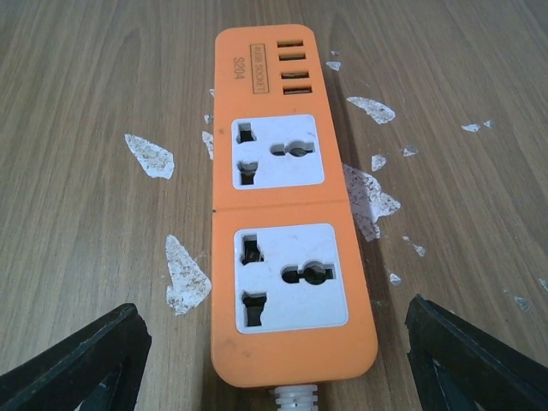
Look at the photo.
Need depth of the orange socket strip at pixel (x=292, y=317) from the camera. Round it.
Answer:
Approximately 0.10 metres.
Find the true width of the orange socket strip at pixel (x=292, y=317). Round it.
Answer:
0.05 metres wide.
